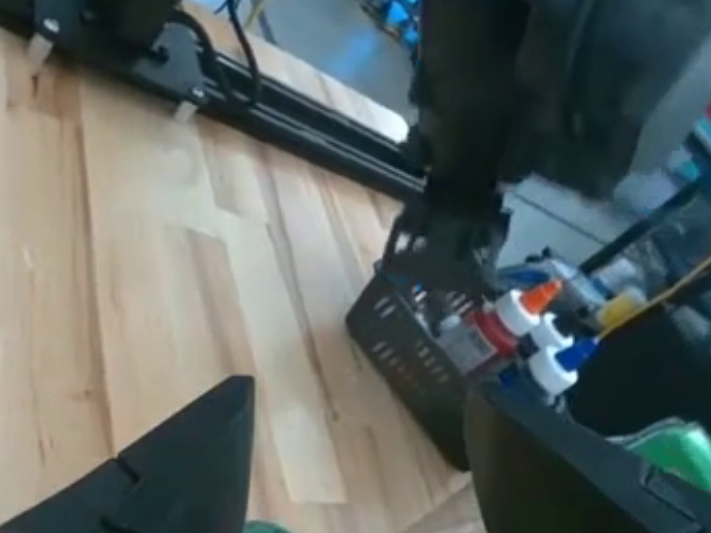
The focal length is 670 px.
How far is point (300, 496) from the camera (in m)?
0.342
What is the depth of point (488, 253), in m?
0.332
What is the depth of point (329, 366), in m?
0.424
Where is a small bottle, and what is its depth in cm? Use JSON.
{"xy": [478, 343], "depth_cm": 43.2}
